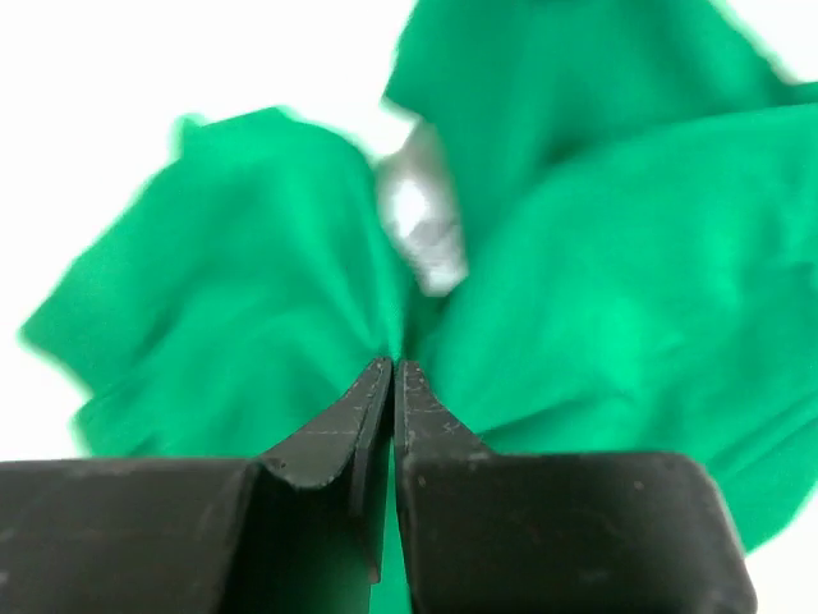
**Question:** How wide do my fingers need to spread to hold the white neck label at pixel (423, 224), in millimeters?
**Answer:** 31mm

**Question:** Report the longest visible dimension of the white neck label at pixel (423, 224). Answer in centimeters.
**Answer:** 6.6cm

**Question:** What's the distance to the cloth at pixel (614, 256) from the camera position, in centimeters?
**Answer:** 20.3cm

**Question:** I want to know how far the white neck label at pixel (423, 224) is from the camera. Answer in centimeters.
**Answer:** 20.9cm

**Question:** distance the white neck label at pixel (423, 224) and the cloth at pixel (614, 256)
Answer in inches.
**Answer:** 3.1in

